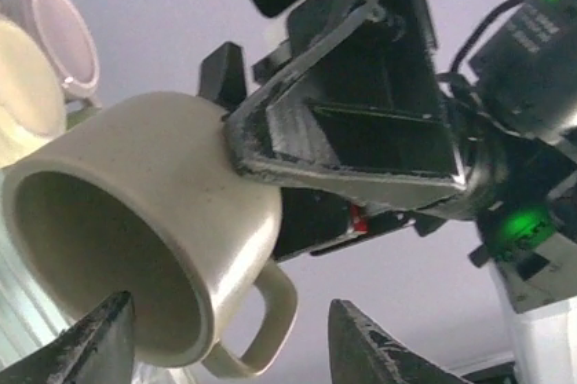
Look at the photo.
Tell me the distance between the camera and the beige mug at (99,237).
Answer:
around 16.3 cm
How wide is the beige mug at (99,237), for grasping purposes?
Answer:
around 6.5 cm
